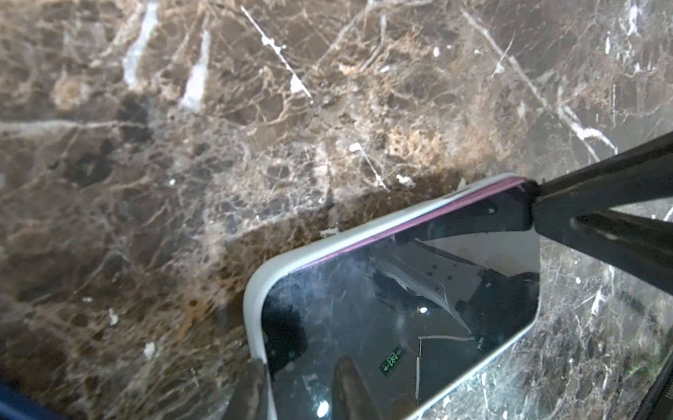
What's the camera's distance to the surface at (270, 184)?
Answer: about 11.1 centimeters
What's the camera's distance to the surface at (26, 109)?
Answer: about 7.3 centimeters
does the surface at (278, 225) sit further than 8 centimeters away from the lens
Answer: yes
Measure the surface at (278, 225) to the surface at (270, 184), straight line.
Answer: about 1.3 centimeters
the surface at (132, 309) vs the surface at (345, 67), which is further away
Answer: the surface at (345, 67)
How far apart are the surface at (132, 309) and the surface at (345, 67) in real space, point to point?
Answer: about 10.3 centimeters
